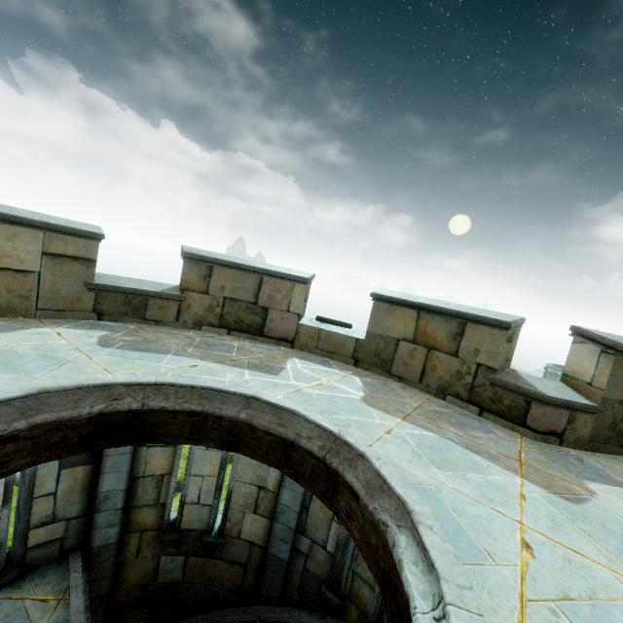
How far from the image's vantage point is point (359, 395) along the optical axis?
4320 mm

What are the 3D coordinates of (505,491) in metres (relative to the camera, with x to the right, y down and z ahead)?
(1.69, 1.56, 2.71)

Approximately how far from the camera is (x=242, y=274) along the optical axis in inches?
237

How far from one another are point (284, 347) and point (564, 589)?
4903mm

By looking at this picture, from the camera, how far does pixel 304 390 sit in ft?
13.3

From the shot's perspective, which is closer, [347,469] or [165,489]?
[347,469]

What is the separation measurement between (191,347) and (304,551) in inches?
191

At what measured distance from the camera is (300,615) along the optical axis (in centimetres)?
613

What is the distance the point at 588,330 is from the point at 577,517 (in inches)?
107

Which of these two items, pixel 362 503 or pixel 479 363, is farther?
pixel 479 363

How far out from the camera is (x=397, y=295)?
5.57 metres

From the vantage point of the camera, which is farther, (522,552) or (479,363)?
(479,363)

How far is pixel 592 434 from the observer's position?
4035mm

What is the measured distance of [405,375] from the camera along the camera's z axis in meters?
5.36

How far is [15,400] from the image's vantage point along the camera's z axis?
2.47 metres

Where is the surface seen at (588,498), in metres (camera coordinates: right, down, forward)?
(2.56, 1.73, 2.88)

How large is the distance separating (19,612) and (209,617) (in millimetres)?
3483

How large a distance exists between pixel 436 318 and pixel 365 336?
1288 mm

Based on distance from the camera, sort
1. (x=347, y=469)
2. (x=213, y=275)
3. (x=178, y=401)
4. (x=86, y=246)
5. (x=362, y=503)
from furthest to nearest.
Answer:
(x=213, y=275) > (x=86, y=246) > (x=178, y=401) > (x=347, y=469) > (x=362, y=503)

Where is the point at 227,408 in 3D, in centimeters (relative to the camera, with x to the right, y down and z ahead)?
(-91, 105, 337)

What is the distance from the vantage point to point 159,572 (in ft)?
21.6

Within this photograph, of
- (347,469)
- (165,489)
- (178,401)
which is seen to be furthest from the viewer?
(165,489)

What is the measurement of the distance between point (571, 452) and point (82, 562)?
826 centimetres
